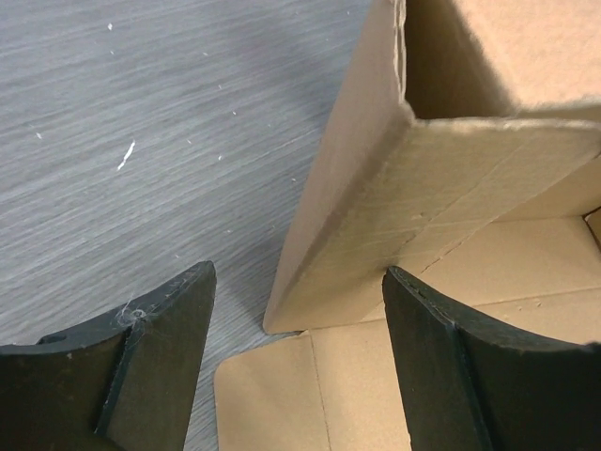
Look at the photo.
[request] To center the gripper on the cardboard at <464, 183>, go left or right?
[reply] right
